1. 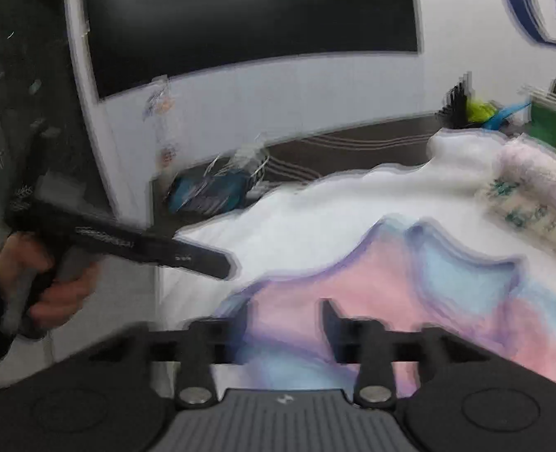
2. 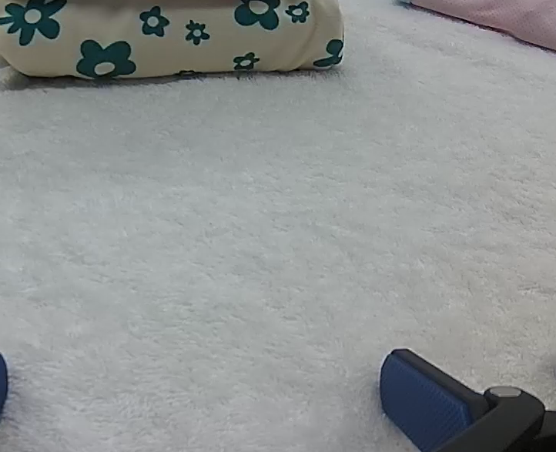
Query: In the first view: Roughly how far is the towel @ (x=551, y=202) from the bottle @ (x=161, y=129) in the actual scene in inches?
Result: around 23.5 in
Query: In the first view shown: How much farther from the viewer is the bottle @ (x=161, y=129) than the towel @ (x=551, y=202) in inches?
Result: around 10.7 in
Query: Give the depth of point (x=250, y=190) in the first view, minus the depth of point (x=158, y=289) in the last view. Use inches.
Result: 11.5 in
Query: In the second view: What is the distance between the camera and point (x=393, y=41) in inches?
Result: around 14.7 in
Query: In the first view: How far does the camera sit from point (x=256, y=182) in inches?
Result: around 21.0 in
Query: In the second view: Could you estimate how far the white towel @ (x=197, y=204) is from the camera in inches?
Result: around 8.4 in
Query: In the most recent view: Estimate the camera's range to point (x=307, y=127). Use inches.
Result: around 10.5 in
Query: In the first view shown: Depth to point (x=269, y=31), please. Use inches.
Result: around 66.7 in
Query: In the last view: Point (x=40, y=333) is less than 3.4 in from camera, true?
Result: no
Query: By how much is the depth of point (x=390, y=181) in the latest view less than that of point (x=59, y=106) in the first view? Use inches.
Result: 45.7 in
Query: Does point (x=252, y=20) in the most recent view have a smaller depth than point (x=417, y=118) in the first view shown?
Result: yes
